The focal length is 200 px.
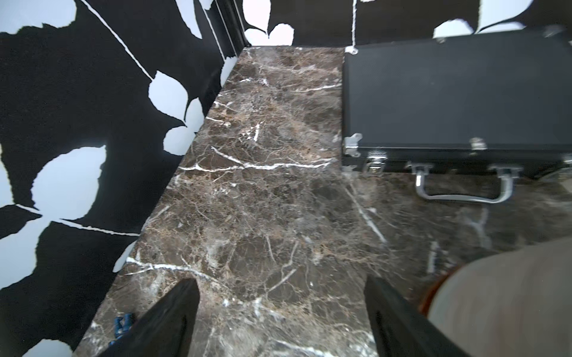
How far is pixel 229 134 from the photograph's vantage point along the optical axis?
40.1 centimetres

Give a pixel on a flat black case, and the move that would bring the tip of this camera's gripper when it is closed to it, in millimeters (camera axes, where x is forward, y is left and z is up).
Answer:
(448, 93), offset (178, -229, 153)

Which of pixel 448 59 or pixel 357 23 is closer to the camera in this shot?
pixel 448 59

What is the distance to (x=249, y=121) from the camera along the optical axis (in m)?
0.406

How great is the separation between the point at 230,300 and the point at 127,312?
151mm

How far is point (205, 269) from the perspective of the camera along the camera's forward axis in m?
0.289

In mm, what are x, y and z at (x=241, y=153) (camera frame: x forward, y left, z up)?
(373, 73, 35)

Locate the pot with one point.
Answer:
(501,303)

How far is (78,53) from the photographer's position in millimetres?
257

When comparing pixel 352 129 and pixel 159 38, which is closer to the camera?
pixel 352 129

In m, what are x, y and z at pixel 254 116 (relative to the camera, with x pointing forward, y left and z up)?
(0.411, 0.055, 0.109)

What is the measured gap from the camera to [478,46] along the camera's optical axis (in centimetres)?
29.6

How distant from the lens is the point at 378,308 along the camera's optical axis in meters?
0.085

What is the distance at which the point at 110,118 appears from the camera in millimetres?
303

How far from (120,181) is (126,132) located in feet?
0.248

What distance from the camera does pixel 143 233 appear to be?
33.4cm

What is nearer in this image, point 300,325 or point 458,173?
point 300,325

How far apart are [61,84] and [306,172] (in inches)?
13.40

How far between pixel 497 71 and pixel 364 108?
0.181 metres
